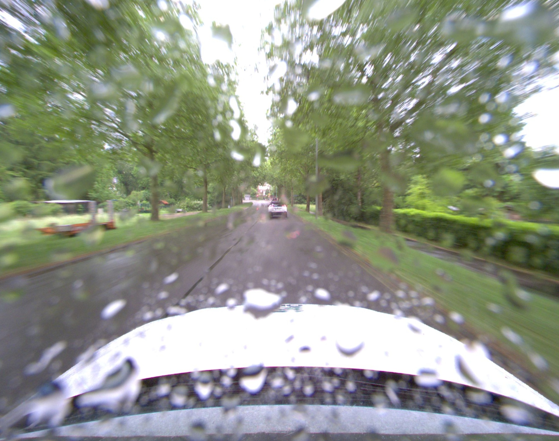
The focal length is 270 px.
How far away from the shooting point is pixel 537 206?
57.5 ft

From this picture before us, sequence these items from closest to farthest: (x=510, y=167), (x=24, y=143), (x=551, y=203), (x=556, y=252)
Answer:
(x=556, y=252)
(x=551, y=203)
(x=510, y=167)
(x=24, y=143)

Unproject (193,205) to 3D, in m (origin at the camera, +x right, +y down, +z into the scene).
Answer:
(-19.93, -3.58, 62.62)

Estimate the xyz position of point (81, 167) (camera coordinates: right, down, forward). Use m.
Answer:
(-37.39, -9.90, 50.30)

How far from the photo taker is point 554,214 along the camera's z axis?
17.6m

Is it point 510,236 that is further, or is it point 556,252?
point 510,236

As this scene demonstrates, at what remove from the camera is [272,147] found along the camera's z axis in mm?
26561

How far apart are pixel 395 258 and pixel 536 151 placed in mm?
17874

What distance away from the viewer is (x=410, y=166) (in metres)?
9.76

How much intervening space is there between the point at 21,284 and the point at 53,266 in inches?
32.0

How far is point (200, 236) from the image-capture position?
38.2ft

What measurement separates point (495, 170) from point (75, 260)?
40.6 metres

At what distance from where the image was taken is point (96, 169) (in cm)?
5033

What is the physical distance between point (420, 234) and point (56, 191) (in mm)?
56943

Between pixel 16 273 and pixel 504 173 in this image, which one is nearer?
pixel 16 273

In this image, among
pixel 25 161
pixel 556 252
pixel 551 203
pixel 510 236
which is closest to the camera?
pixel 556 252

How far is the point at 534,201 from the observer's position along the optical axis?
1721 centimetres

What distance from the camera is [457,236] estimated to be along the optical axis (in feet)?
53.7

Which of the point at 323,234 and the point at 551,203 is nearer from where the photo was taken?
the point at 323,234

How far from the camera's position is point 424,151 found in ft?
31.2

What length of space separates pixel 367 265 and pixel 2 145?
161ft

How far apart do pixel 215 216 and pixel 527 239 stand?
20.9 metres

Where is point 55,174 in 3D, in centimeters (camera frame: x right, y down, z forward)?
(-3452, -703, 4112)
